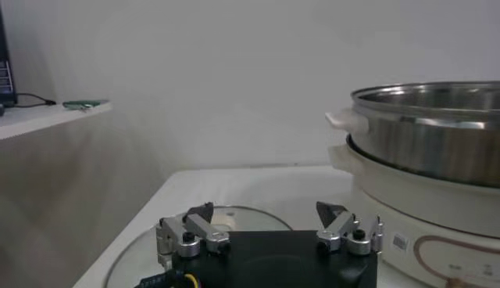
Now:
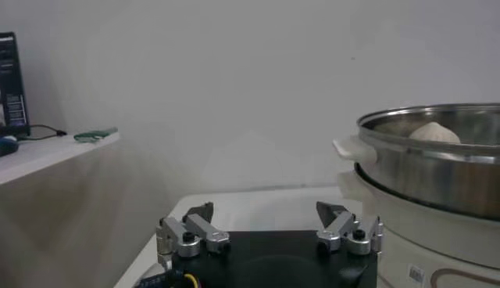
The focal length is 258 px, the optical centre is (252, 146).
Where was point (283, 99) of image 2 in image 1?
[278, 76]
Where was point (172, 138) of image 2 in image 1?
[164, 113]
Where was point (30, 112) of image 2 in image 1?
[17, 80]
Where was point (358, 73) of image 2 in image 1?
[355, 52]
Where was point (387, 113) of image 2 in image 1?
[382, 90]
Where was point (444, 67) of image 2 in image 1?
[441, 48]
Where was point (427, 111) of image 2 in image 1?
[422, 89]
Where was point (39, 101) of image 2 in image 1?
[26, 69]
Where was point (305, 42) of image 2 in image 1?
[303, 17]
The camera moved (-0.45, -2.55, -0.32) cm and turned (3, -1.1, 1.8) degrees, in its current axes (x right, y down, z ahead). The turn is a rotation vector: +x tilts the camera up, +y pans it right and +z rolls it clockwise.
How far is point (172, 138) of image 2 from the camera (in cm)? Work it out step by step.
In image 1: (164, 113)
Lens distortion: small
Corrected for the turn = (164, 113) rotated by (-3, 1.1, -1.8) degrees = (169, 129)
Disparity in y = 129 − 138 = -9 px, too small to triangulate
Depth by eye ≈ 70.8 cm
